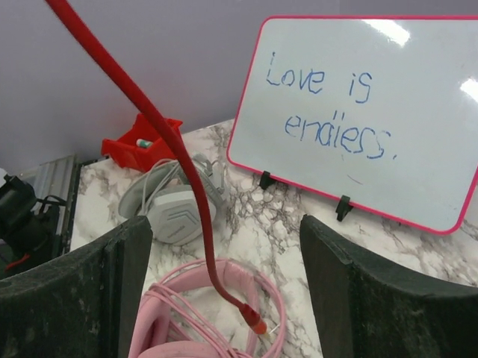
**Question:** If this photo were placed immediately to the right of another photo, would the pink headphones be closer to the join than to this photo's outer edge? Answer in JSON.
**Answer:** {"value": "yes"}

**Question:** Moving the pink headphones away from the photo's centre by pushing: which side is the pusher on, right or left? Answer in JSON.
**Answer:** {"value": "right"}

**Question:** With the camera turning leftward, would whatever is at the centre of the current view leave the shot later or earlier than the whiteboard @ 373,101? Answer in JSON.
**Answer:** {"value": "later"}

